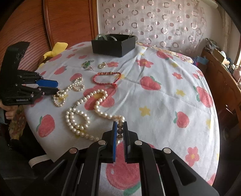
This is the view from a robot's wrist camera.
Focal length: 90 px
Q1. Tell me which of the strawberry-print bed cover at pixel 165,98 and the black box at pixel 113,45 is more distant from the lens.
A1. The black box is the farther one.

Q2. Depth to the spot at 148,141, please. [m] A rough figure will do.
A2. The spot at 148,141 sits about 0.12 m away.

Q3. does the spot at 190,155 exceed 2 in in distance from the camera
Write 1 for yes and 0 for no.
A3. 1

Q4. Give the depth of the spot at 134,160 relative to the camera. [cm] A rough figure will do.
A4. I'd estimate 6 cm.

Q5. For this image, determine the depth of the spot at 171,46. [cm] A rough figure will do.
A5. Its depth is about 152 cm.

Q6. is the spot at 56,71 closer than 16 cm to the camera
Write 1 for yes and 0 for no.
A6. 0

